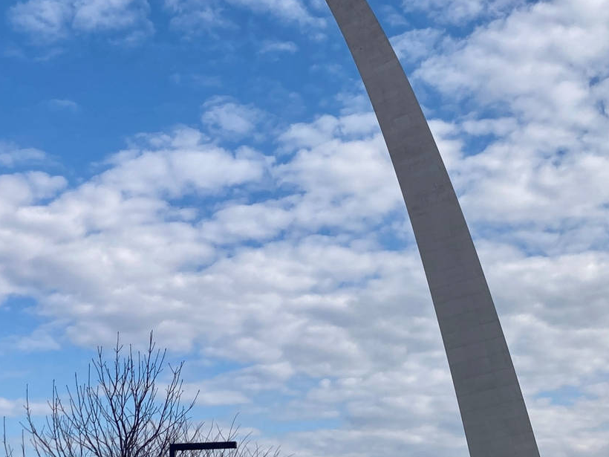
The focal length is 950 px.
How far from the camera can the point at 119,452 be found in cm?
2236

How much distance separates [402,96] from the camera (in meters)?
26.7

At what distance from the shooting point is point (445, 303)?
24721mm

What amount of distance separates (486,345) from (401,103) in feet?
23.7

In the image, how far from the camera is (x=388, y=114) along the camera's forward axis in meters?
26.8

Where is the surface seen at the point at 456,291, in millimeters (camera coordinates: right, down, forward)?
(3918, 1606, 24607)

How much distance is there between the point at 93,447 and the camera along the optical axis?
69.1 feet

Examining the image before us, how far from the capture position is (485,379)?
2368 cm

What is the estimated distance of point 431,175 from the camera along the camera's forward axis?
25.9 m

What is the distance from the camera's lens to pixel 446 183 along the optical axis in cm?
2565

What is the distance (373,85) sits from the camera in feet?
89.2

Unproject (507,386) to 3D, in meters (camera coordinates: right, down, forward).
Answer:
(4.95, 3.81, 23.42)

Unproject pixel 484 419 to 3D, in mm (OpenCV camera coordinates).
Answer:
(4402, 4636, 23521)
